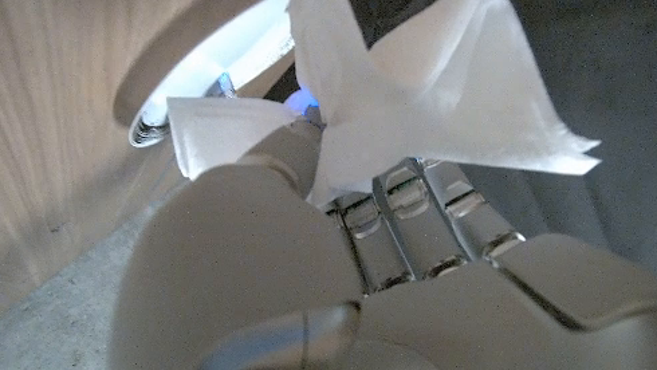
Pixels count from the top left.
What's the camera's distance to the spot at (393, 0) (inches)? Answer: Around 20.2 inches.
What's the depth of the spot at (12, 346) in this frame (inches)? Answer: Somewhere near 30.4 inches.
How far away does the spot at (624, 90) sit from the point where this was shot (inches)? Answer: It's about 15.4 inches away.
is the spot at (31, 276) closer than 9 inches to the camera Answer: no
